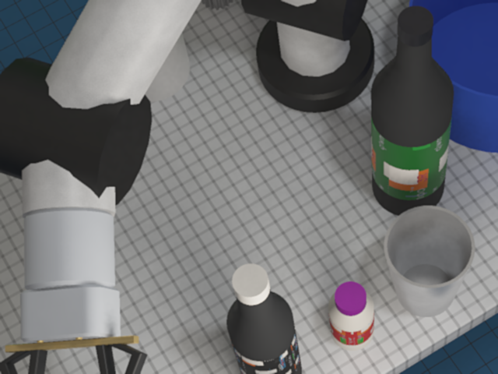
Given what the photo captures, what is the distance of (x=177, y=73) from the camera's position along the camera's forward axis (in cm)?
135.3

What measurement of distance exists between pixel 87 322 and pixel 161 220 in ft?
1.175

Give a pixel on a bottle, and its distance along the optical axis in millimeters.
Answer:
(411, 119), 1110 millimeters

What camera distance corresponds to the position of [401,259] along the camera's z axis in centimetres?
122.3

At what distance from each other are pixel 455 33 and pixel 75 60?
553 millimetres

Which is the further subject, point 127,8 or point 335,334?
point 335,334

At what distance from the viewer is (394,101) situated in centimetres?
110.6

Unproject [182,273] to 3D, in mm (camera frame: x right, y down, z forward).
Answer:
(-69, 90, 1276)

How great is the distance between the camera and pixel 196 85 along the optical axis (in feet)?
4.526

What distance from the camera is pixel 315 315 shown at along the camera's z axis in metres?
1.241

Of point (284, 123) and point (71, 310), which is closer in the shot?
point (71, 310)

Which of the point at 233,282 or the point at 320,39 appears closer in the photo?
the point at 233,282

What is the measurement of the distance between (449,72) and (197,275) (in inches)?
14.07

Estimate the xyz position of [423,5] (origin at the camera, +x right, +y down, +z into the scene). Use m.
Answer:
(0.188, -0.195, 1.322)

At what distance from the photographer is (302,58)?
51.25 inches

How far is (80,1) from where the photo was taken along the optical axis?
2.512 metres

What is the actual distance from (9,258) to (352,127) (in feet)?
1.290

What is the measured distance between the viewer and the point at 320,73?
4.347 feet
